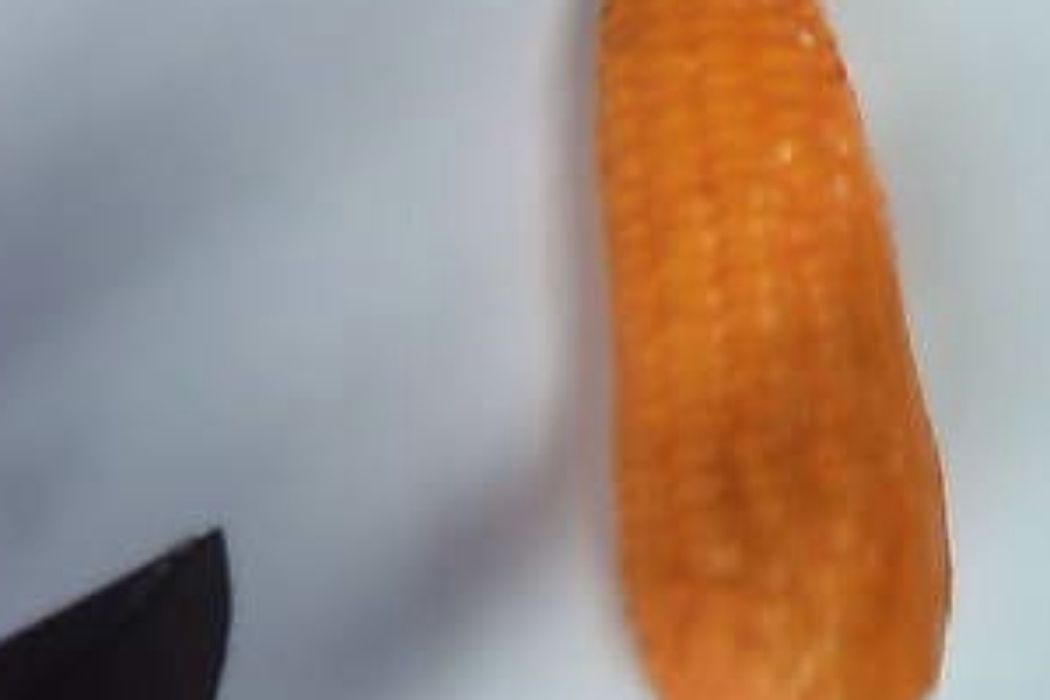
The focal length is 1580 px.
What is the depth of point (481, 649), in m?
0.250
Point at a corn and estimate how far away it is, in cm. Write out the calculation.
Pixel: (785, 572)
Opposite edges: (614, 333), (904, 317)
Apparent size = √((904 - 614)² + (333 - 317)²) = 290 px
Physical size ≈ 4.2 cm
Depth = focal length × physical size / apparent size = 1580 × 4.2 / 290 = 22.9 cm
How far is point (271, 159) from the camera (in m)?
0.257
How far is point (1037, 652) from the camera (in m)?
0.267
